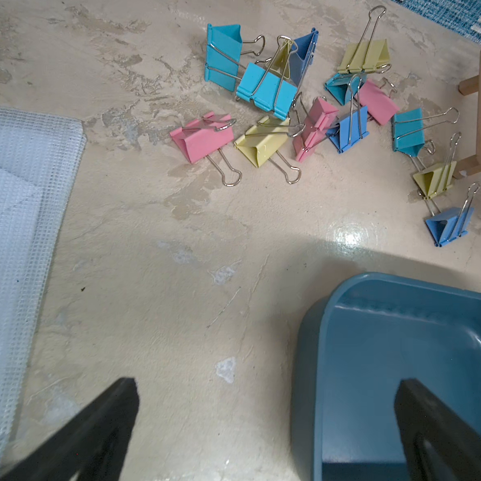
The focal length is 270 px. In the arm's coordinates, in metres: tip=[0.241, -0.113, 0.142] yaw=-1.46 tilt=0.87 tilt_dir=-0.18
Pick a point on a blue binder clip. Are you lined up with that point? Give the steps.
Blue binder clip: pixel (408, 127)
Where the gripper would land if lowered straight down: (216, 365)
Error right in the image ≈ 0.214 m
Error up in the image ≈ 0.246 m
Image right, in the arm's axes = (cos(yaw), sin(yaw)) = (cos(-1.46), sin(-1.46)) = (0.111, -0.994)
Image up, in the arm's axes = (-sin(yaw), cos(yaw)) = (0.994, 0.111)
Move = error right × image right + error up × image up = 0.214 × (0.111, -0.994) + 0.246 × (0.994, 0.111) = (0.268, -0.185) m
Target = tip + move = (0.241, -0.113) + (0.268, -0.185) = (0.509, -0.298) m
Distance to move = √(0.268² + (-0.185)²) = 0.326 m
Lined up (within 0.02 m)? 0.326 ≥ 0.02, so no
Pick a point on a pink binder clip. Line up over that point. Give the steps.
Pink binder clip: pixel (381, 107)
Where the gripper would land if lowered straight down: (216, 365)
Error right in the image ≈ 0.172 m
Error up in the image ≈ 0.259 m
Image right, in the arm's axes = (cos(yaw), sin(yaw)) = (cos(-1.46), sin(-1.46)) = (0.111, -0.994)
Image up, in the arm's axes = (-sin(yaw), cos(yaw)) = (0.994, 0.111)
Move = error right × image right + error up × image up = 0.172 × (0.111, -0.994) + 0.259 × (0.994, 0.111) = (0.277, -0.142) m
Target = tip + move = (0.241, -0.113) + (0.277, -0.142) = (0.518, -0.255) m
Distance to move = √(0.277² + (-0.142)²) = 0.311 m
Lined up already (within 0.02 m)? 0.311 ≥ 0.02, so no
